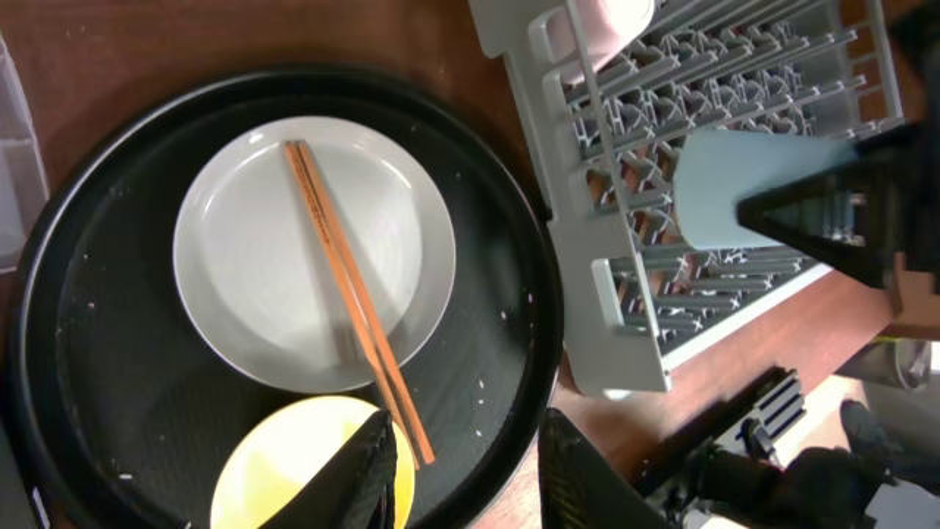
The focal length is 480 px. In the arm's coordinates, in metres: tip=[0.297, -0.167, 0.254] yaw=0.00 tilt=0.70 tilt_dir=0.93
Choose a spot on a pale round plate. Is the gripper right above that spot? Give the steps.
Pale round plate: at (256, 284)
Spot straight below the gripper: (295, 342)
Offset right in the image ~ -0.027 m
Offset up in the image ~ 0.040 m
Image right, in the arm's axes = (cos(yaw), sin(yaw)) = (cos(0.00), sin(0.00)) = (1.000, 0.000)
Image up, in the arm's axes = (-sin(yaw), cos(yaw)) = (0.000, 1.000)
Move = offset right * image right + offset up * image up = -0.027 * (1.000, 0.000) + 0.040 * (0.000, 1.000) = (-0.027, 0.040) m
Target = tip + move = (0.297, -0.167) + (-0.027, 0.040) = (0.270, -0.127) m
Distance to move = sqrt((-0.027)**2 + 0.040**2) = 0.048 m
Lined up (within 0.02 m)? 0.048 >= 0.02, so no
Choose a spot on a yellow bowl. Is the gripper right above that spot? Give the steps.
Yellow bowl: at (291, 443)
Spot straight below the gripper: (295, 342)
Offset right in the image ~ -0.002 m
Offset up in the image ~ -0.063 m
Image right, in the arm's axes = (cos(yaw), sin(yaw)) = (cos(0.00), sin(0.00)) = (1.000, 0.000)
Image up, in the arm's axes = (-sin(yaw), cos(yaw)) = (0.000, 1.000)
Move = offset right * image right + offset up * image up = -0.002 * (1.000, 0.000) + (-0.063) * (0.000, 1.000) = (-0.002, -0.063) m
Target = tip + move = (0.297, -0.167) + (-0.002, -0.063) = (0.295, -0.230) m
Distance to move = sqrt((-0.002)**2 + (-0.063)**2) = 0.063 m
Lined up (within 0.02 m)? 0.063 >= 0.02, so no
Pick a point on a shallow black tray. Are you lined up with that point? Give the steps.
Shallow black tray: at (128, 403)
Spot straight below the gripper: (295, 342)
Offset right in the image ~ -0.095 m
Offset up in the image ~ -0.034 m
Image right, in the arm's axes = (cos(yaw), sin(yaw)) = (cos(0.00), sin(0.00)) = (1.000, 0.000)
Image up, in the arm's axes = (-sin(yaw), cos(yaw)) = (0.000, 1.000)
Move = offset right * image right + offset up * image up = -0.095 * (1.000, 0.000) + (-0.034) * (0.000, 1.000) = (-0.095, -0.034) m
Target = tip + move = (0.297, -0.167) + (-0.095, -0.034) = (0.202, -0.201) m
Distance to move = sqrt((-0.095)**2 + (-0.034)**2) = 0.101 m
Lined up (within 0.02 m)? 0.101 >= 0.02, so no
